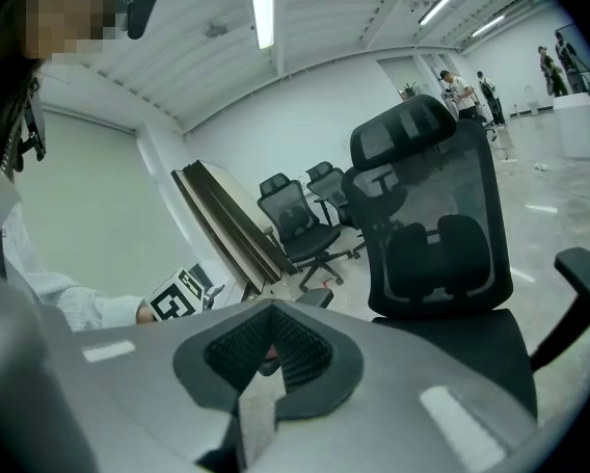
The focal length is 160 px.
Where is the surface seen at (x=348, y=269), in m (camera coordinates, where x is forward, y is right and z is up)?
(1.540, 0.533, -0.334)

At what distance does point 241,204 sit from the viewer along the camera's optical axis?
183.5 cm

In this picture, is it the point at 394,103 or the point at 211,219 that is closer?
the point at 211,219

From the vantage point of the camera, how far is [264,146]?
232.5 cm

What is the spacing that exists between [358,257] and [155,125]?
3119 millimetres

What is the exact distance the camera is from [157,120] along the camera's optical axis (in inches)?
53.59

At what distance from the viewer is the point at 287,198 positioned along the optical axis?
172.0 cm

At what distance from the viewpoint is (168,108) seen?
145.1 cm

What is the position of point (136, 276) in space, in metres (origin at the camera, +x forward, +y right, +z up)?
(0.824, -1.155, -0.327)

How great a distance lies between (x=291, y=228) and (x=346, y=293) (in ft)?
2.88

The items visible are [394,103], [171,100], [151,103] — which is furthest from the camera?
[394,103]

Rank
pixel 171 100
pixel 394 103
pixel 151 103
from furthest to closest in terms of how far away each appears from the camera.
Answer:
1. pixel 394 103
2. pixel 171 100
3. pixel 151 103

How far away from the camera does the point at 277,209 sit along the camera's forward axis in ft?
5.64

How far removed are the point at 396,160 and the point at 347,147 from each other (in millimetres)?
2428

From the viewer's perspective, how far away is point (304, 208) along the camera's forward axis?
1.73 meters

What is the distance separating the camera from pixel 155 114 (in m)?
1.29

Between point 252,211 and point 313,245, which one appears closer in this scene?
point 313,245

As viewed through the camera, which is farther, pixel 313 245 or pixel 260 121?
pixel 260 121

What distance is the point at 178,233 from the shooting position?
1.45 metres

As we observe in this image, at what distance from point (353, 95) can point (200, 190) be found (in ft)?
10.06

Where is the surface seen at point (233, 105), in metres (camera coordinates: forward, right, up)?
(2.061, -1.035, 2.271)

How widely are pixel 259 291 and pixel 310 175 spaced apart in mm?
1537

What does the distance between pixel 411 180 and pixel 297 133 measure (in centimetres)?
244.4
